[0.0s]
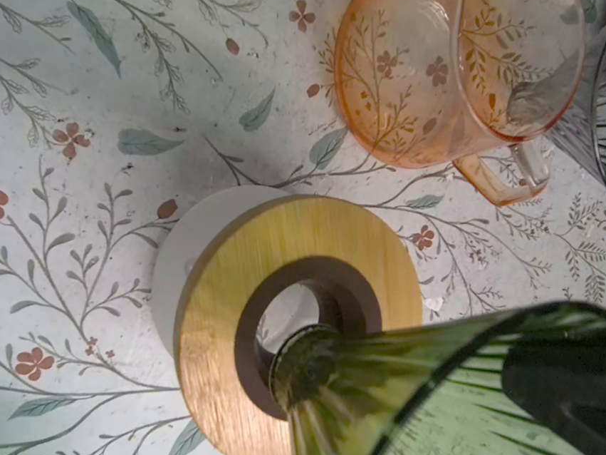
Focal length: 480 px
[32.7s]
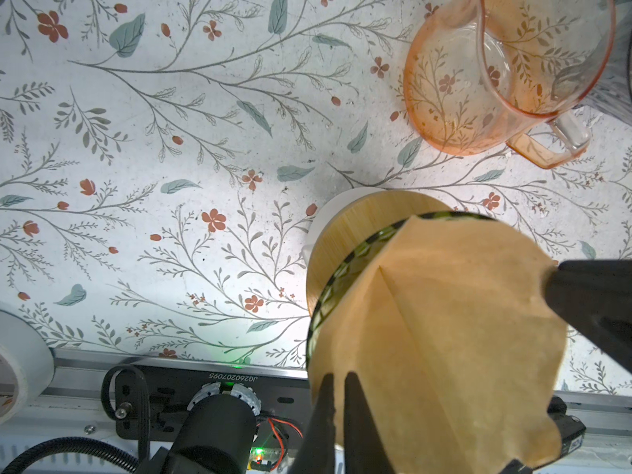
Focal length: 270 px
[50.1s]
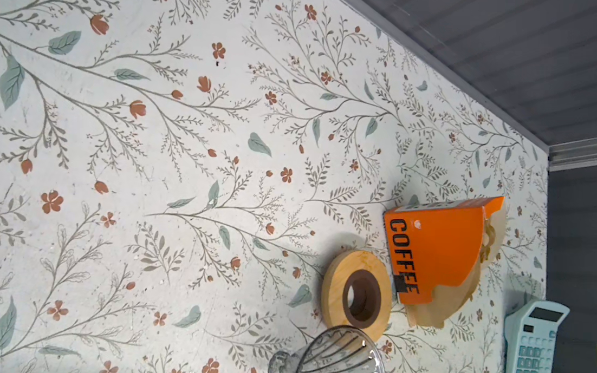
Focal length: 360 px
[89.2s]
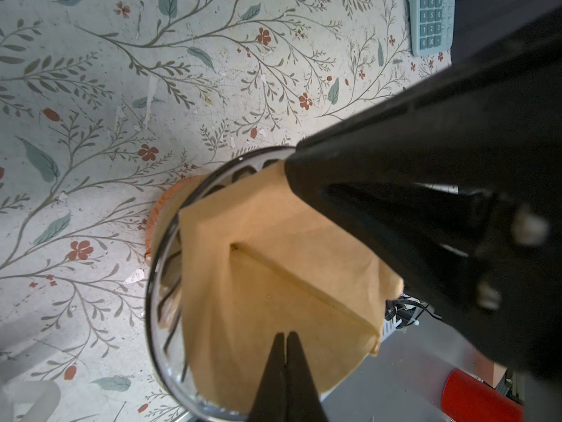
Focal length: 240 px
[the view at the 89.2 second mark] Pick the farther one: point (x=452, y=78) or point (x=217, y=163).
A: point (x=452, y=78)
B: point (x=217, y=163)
B

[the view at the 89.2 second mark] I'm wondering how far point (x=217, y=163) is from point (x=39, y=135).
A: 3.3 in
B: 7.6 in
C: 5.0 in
C

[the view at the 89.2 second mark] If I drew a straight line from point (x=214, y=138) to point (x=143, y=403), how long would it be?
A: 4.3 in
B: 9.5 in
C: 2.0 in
B

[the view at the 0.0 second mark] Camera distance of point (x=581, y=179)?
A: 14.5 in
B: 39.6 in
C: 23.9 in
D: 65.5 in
A

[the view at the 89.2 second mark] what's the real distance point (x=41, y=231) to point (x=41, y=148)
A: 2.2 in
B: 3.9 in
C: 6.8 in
A

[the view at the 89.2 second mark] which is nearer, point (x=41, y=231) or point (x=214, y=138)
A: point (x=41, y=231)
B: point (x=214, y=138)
A

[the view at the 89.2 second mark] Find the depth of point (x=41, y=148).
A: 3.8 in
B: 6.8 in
B

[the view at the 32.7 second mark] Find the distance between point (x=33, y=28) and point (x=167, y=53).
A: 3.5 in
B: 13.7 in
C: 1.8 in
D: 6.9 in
A

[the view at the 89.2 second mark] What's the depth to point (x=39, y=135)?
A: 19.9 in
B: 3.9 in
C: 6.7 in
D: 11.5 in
C

